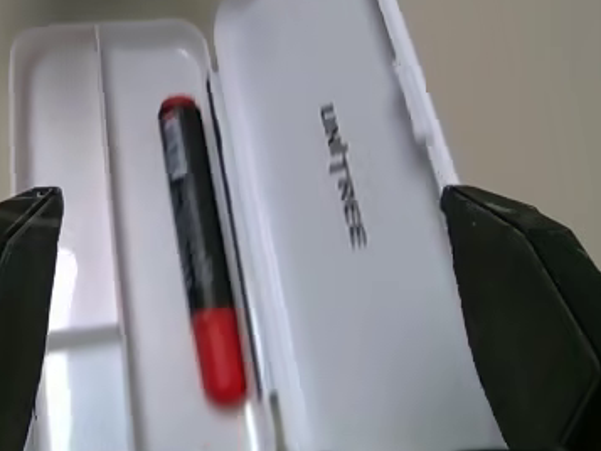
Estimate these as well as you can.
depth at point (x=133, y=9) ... 30 cm.
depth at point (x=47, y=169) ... 26 cm.
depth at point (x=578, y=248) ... 10 cm.
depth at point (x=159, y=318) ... 25 cm.
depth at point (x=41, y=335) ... 10 cm.
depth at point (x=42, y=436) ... 22 cm.
